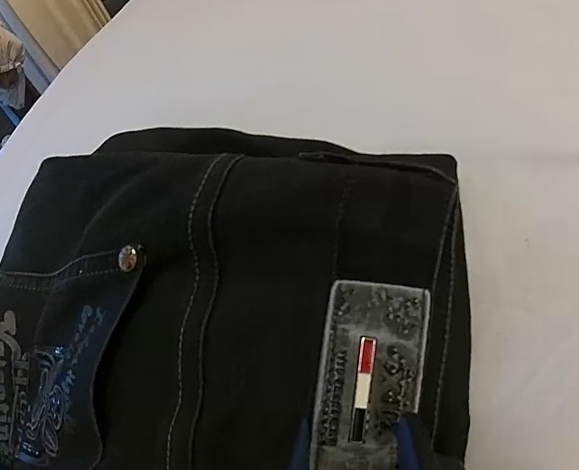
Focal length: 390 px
3D dist the pants at (251, 333) to pixel (541, 48) = 30.6 cm
farther target (pixel (317, 224), pixel (541, 48)) = pixel (541, 48)
depth at the pants at (251, 333) = 12.2 cm
